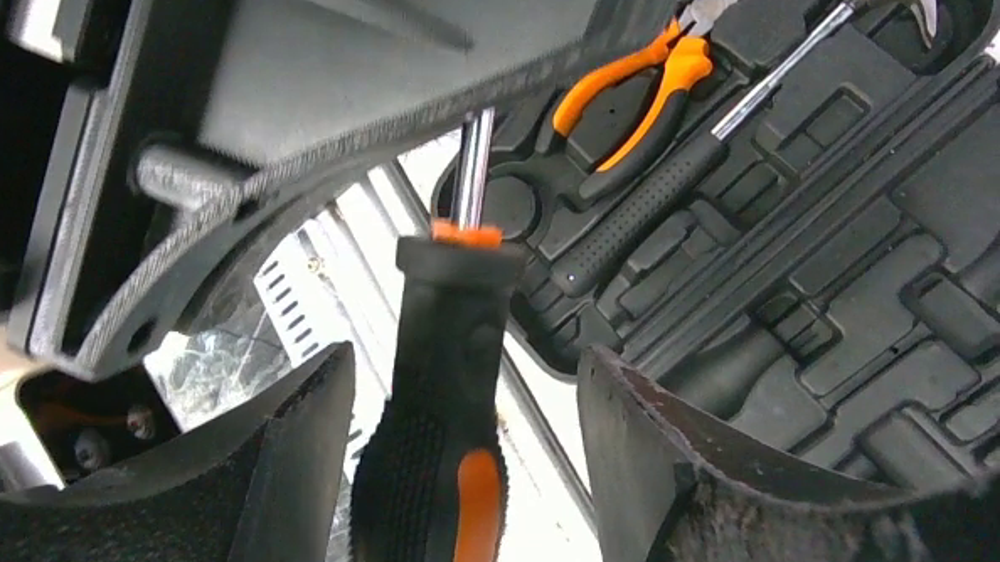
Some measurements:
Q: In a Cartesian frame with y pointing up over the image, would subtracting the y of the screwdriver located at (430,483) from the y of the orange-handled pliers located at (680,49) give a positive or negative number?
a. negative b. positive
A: b
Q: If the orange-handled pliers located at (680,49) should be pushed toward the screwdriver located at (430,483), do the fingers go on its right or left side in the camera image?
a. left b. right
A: b
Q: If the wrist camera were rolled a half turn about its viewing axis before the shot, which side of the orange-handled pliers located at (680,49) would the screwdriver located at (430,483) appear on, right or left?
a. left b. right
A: b
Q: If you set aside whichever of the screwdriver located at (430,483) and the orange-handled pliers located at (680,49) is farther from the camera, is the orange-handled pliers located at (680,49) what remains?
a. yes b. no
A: b
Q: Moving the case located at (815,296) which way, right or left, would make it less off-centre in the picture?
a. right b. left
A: b
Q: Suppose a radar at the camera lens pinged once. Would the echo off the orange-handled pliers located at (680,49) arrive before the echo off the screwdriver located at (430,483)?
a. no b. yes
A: a
